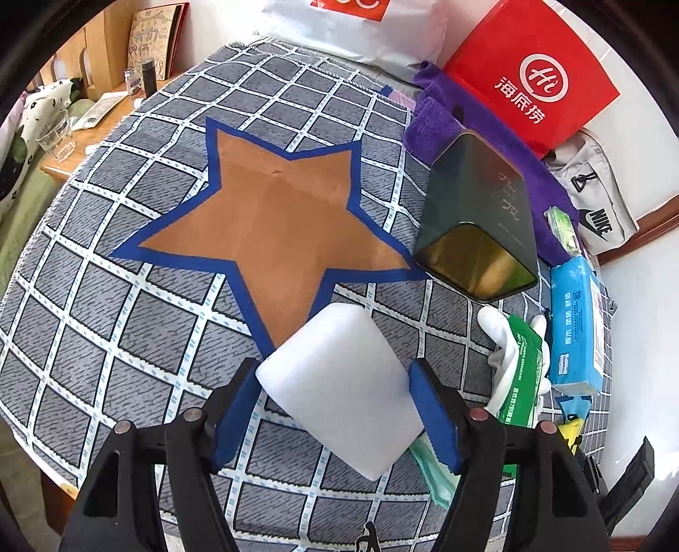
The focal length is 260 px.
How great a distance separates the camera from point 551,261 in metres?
0.25

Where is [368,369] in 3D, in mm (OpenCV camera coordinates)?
(14, 31, 105)

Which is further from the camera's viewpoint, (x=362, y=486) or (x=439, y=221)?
(x=439, y=221)

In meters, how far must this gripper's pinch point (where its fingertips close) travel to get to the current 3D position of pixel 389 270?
0.07

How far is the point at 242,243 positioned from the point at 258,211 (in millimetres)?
24

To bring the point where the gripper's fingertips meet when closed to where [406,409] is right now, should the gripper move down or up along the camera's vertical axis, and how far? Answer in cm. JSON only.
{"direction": "down", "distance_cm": 2.0}

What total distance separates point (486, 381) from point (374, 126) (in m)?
0.24

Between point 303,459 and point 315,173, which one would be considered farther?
point 315,173

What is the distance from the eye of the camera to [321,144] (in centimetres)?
18.0

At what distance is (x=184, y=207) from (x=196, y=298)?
58 millimetres

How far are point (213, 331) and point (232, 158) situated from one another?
0.12 meters

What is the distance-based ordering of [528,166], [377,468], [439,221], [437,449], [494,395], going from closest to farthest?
[437,449], [377,468], [494,395], [439,221], [528,166]

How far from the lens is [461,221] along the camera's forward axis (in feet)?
0.42

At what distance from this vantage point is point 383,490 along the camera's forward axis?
12.8cm

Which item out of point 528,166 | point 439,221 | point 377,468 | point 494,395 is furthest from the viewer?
point 528,166

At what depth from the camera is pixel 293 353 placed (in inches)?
3.75

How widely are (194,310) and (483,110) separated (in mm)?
446

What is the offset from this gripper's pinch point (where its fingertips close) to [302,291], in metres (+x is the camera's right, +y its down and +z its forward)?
(-0.018, -0.037, 0.014)

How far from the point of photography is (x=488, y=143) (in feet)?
0.55

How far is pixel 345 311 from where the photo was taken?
0.10 metres

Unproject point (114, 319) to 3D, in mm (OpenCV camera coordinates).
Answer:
(-118, 13, 101)

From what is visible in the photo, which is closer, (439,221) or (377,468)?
(377,468)

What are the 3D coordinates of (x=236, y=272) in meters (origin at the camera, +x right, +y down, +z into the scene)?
(-0.054, -0.012, 0.135)

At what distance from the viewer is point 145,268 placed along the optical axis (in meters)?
0.12

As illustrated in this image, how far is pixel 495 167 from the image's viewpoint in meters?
0.15

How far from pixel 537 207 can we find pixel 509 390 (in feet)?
0.99

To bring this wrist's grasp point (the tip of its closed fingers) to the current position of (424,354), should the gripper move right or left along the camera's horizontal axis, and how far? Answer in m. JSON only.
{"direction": "right", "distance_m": 0.058}
